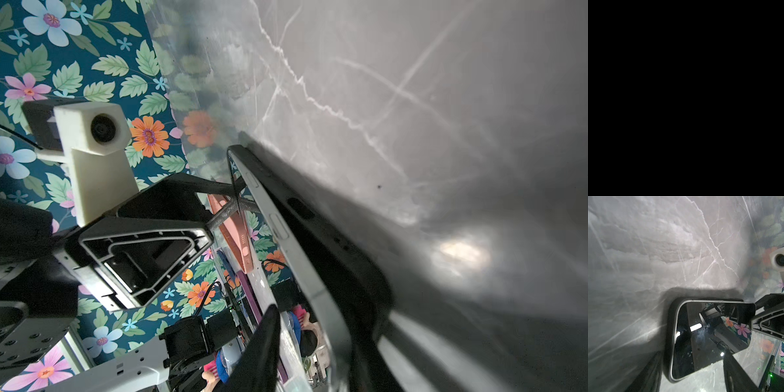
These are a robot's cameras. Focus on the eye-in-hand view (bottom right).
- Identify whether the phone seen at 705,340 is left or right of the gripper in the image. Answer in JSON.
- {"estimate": "right"}
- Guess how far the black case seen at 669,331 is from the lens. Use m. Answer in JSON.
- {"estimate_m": 0.098}
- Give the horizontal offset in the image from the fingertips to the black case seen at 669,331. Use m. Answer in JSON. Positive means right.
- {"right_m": -0.021}
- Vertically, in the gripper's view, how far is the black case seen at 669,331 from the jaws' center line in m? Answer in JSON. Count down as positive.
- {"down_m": -0.017}
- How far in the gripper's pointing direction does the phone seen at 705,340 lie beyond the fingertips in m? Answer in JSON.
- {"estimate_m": 0.025}
